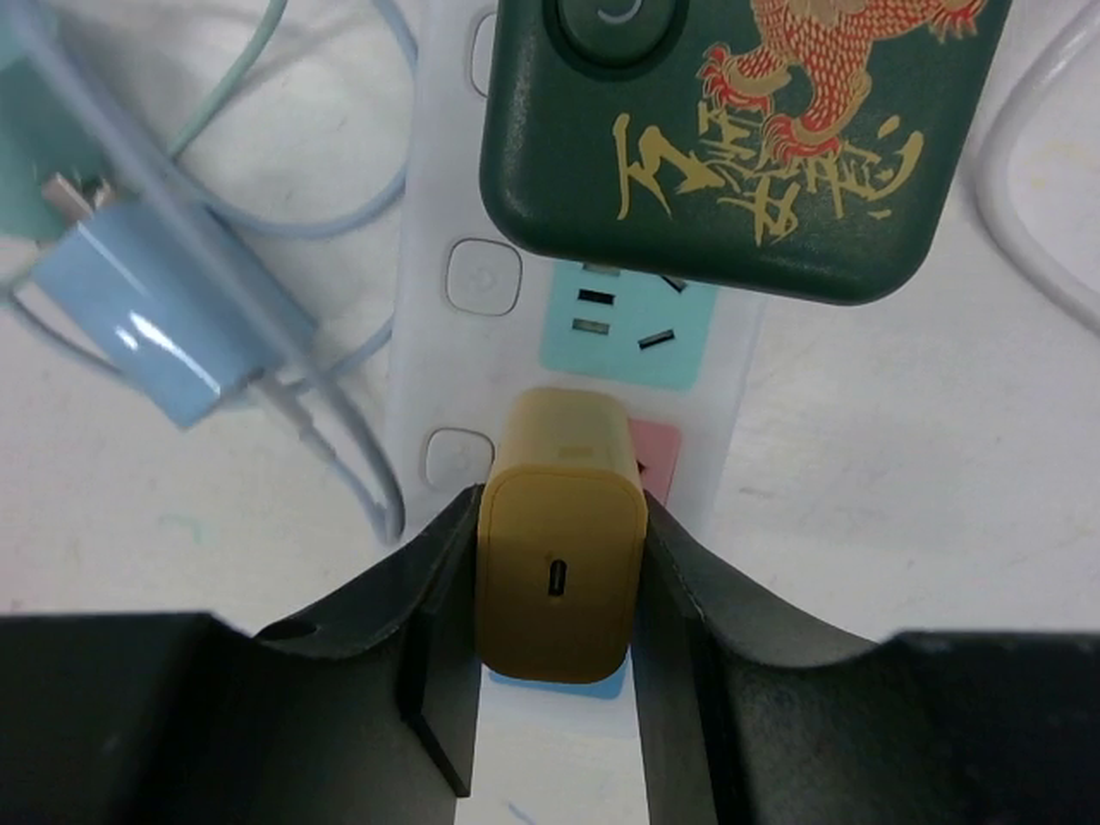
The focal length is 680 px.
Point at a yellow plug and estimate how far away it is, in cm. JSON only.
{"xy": [562, 506], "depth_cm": 10.7}
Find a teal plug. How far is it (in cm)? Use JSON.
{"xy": [43, 141], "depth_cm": 16.1}
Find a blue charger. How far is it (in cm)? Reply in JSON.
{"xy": [121, 274], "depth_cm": 15.9}
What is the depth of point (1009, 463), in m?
0.184
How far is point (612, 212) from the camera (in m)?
0.088
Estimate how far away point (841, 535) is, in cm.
19.2
